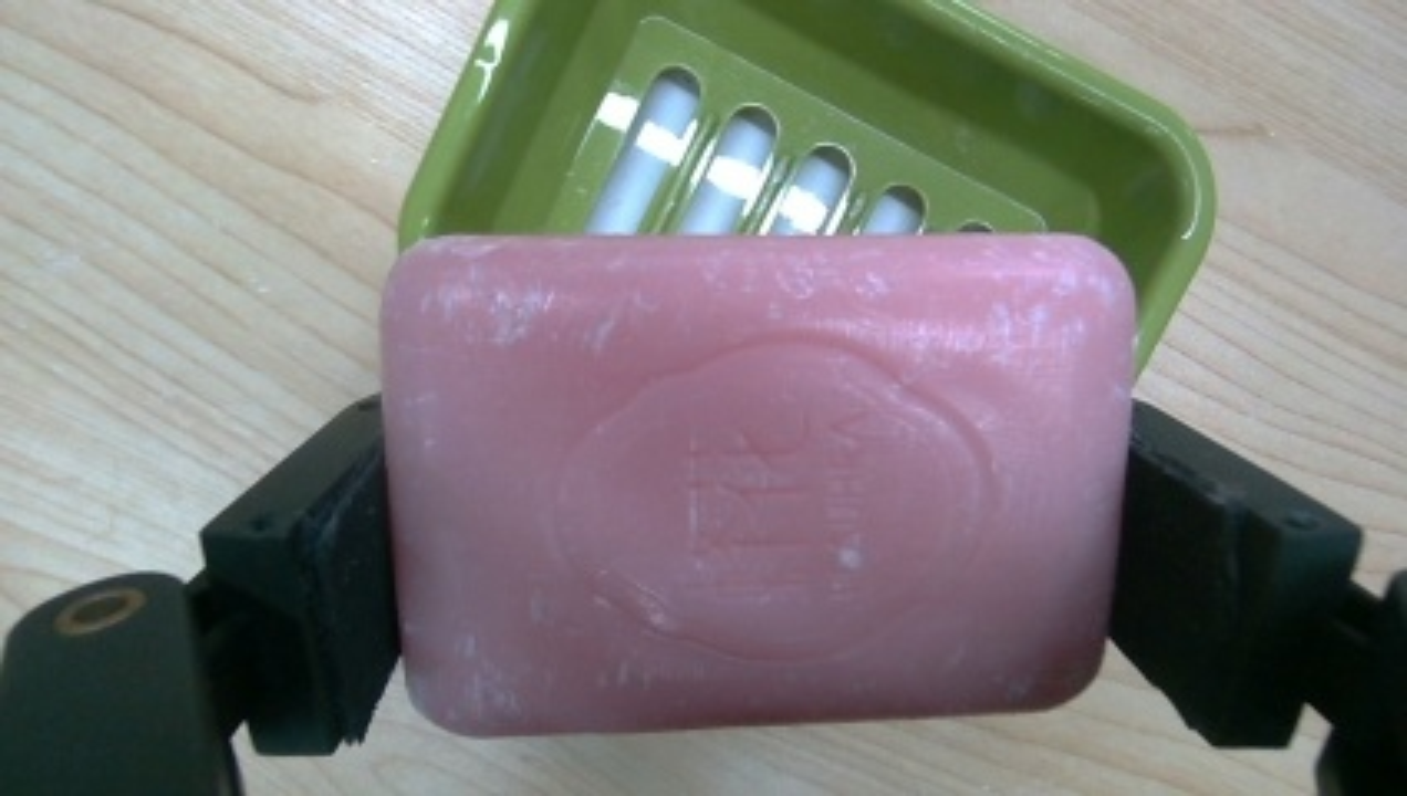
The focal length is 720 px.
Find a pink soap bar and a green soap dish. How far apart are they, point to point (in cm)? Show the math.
Pink soap bar: at (758, 446), depth ≈ 6.6 cm
Green soap dish: at (841, 117), depth ≈ 15.0 cm
Gap across the image ≈ 6.7 cm
Depth gap = 15.0 − 6.6 = 8.4 cm
Distance = √(gap across the image² + depth gap²) = √(6.7² + 8.4²) = 10.7 cm
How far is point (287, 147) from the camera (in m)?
0.151
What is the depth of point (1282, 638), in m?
0.062
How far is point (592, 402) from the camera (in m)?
0.065
